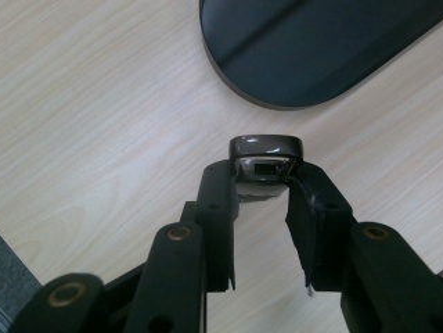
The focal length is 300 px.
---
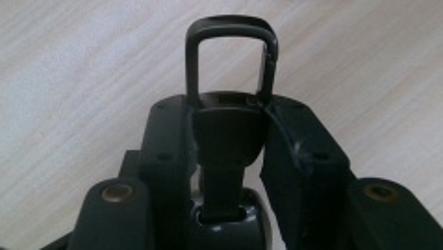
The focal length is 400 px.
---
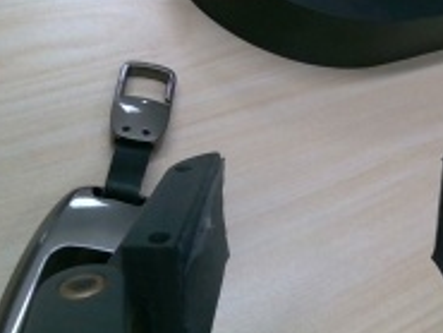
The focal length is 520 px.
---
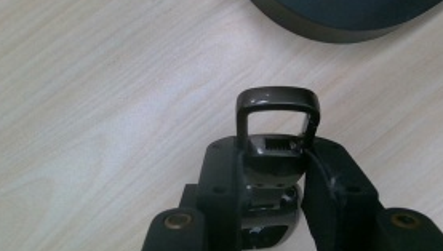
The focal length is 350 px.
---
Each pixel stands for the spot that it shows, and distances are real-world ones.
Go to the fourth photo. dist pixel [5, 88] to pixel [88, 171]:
7.1 cm
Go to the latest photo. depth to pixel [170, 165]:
21.9 cm
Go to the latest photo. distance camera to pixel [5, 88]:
22.0 cm
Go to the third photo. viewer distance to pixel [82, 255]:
14.0 cm
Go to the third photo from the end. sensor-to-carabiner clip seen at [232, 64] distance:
18.3 cm
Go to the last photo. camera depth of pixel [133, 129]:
22.0 cm
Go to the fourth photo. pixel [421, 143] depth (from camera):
21.9 cm
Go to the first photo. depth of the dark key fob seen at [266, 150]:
10.2 cm
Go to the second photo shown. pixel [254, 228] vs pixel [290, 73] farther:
pixel [290, 73]
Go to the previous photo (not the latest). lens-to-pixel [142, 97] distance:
20.5 cm
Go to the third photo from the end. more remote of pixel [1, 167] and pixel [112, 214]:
pixel [1, 167]
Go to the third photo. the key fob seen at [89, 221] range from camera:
15.0 cm
